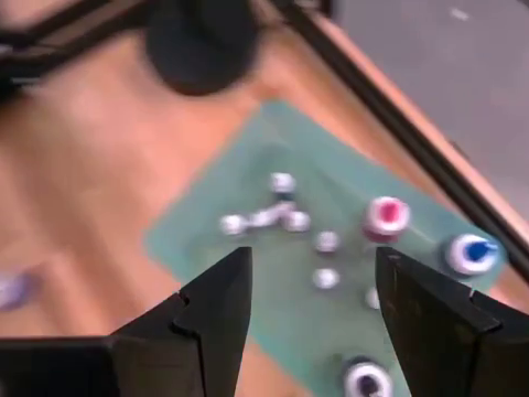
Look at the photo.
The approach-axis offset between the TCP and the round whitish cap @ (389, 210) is 15.3 centimetres.
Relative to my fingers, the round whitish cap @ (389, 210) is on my right.
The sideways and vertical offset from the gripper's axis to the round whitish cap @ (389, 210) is 7.0 centimetres to the right and 4.5 centimetres down.
